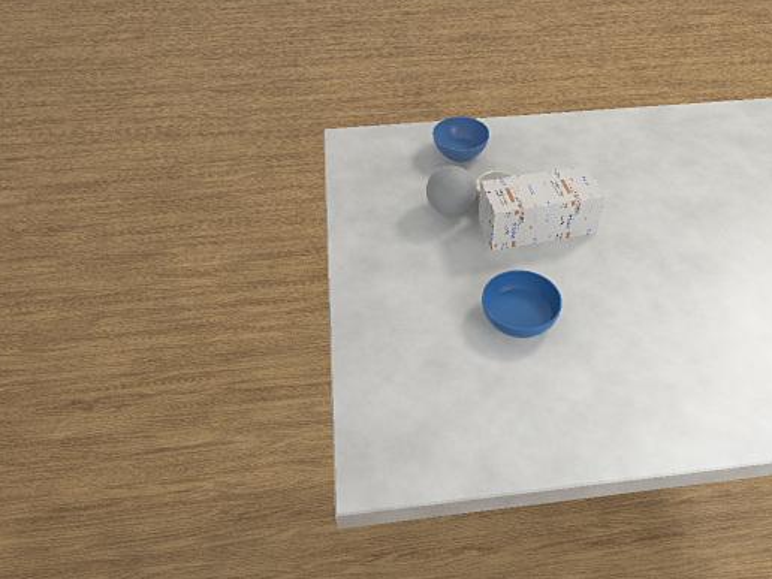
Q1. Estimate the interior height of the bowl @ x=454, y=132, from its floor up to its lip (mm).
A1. 29

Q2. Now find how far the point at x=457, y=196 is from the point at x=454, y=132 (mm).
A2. 193

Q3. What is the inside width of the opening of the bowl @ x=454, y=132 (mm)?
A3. 80

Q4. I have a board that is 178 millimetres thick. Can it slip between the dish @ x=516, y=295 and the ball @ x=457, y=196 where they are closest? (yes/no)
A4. No

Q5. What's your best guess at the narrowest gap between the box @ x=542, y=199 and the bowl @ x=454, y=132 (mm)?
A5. 105

